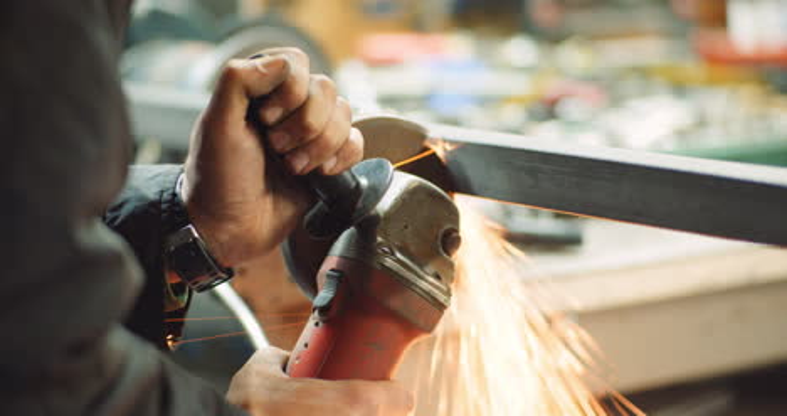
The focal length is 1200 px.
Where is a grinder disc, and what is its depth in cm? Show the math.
Location: (375, 147)
Opposite edges: (291, 277), (421, 125)
Span in the image = √((421 - 291)² + (277 - 125)²) = 200 px
True span ≈ 10.8 cm
Distance = focal length × true span / span in the image = 1200 × 10.8 / 200 = 64.8 cm
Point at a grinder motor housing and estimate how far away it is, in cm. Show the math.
Location: (379, 278)
Opposite edges: (330, 378), (426, 181)
Span in the image = √((426 - 330)² + (378 - 181)²) = 219 px
True span ≈ 10.9 cm
Distance = focal length × true span / span in the image = 1200 × 10.9 / 219 = 59.7 cm
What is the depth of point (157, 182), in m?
0.667
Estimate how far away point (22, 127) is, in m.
0.432
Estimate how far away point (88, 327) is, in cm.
44.4
